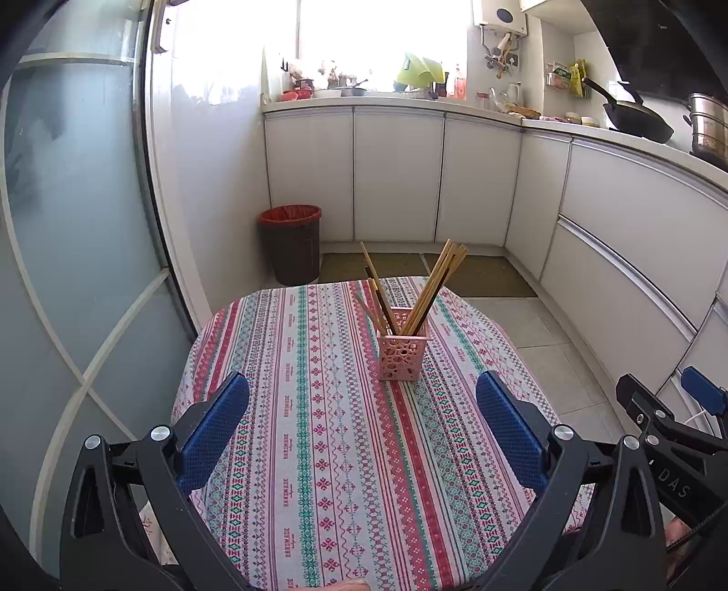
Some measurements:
distance camera the pink perforated holder at column 403, row 350
Answer:
0.417 m.
Work out how far the patterned cloth at column 319, row 432 is from the pink perforated holder at column 403, row 350.
Answer:
0.175 m.
Need depth of the patterned cloth at column 319, row 432 from the camera.
Answer:
0.366 m.
